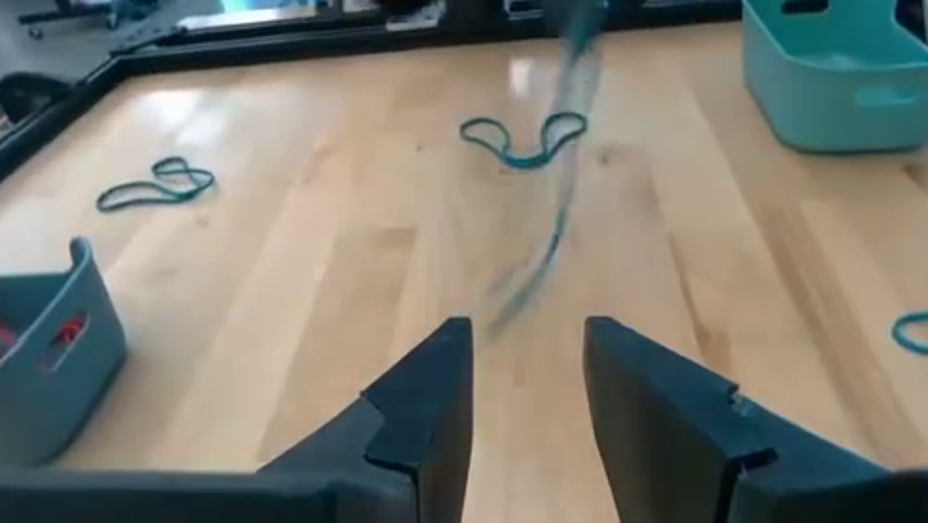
In the wrist camera frame, the gripper points at the turquoise basket at (853, 88) by going up.
In the wrist view, the vertical jog that puts the tool tip in line with the dark teal-blue basket at (6, 421) is 89 mm down.
Taken left-right from the claw, the dark teal-blue basket at (6, 421) is located 192 mm to the left.
The left-right offset of the turquoise basket at (853, 88) with respect to the end effector is 199 mm to the right.
Measured along the approach axis, the fingertips are short of the dark teal-blue basket at (6, 421) by 102 mm.
Moving straight along its axis, the tool tip reaches the level of the turquoise basket at (853, 88) after 250 mm.
